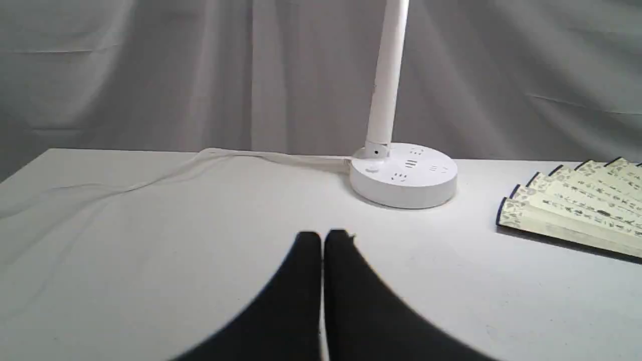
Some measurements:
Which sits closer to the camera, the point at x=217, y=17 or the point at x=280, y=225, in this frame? point at x=280, y=225
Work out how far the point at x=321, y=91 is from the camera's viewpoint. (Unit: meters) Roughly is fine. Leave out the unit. 1.4
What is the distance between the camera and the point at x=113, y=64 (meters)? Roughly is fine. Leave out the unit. 1.4
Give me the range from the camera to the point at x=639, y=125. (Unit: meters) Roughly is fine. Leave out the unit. 1.5
